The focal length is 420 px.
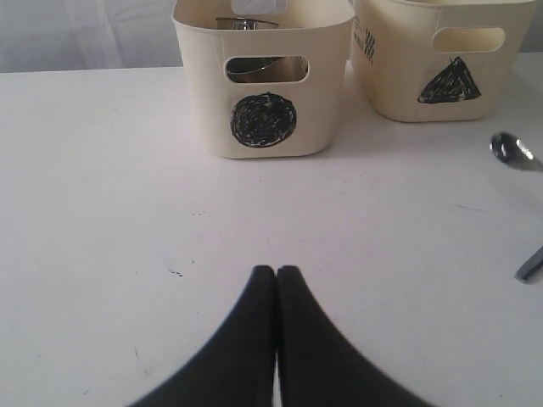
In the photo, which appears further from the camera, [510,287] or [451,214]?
[451,214]

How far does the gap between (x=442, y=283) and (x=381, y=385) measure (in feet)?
0.93

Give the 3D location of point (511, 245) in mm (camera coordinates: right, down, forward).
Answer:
(202, 51, 354)

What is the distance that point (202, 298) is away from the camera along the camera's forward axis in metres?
0.31

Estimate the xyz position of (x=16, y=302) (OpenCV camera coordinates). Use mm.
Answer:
(-185, 86, 307)

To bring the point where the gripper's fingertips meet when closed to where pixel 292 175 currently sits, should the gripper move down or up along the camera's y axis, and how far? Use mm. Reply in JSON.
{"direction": "up", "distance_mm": 41}

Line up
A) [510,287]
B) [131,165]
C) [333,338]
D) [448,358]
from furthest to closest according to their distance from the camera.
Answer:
1. [131,165]
2. [510,287]
3. [448,358]
4. [333,338]

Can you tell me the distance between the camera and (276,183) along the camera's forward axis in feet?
1.40

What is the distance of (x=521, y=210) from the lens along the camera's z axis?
1.284ft

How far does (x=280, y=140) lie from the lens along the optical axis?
0.44 metres

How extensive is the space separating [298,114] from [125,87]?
324 mm

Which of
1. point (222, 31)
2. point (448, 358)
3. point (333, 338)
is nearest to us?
point (333, 338)

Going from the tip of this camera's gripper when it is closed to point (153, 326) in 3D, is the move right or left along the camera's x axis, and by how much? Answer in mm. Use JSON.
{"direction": "left", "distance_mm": 82}

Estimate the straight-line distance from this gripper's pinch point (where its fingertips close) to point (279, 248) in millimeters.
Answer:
232

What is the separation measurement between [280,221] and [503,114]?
358 millimetres

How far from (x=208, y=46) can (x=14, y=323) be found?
261 mm

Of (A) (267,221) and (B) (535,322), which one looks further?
(A) (267,221)

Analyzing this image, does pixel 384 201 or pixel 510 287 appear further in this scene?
pixel 384 201

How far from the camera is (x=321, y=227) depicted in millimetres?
371

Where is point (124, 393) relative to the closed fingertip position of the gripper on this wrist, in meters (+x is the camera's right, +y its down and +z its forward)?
(-0.089, 0.093, 0.132)

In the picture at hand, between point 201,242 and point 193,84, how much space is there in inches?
6.18

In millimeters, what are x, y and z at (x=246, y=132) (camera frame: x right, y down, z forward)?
(-25, -53, 428)

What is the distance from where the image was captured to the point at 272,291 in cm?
9.9

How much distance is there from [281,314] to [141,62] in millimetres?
737

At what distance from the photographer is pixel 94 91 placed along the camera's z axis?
0.61 meters

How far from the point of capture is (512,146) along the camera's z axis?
0.38m

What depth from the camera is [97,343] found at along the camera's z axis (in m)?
0.28
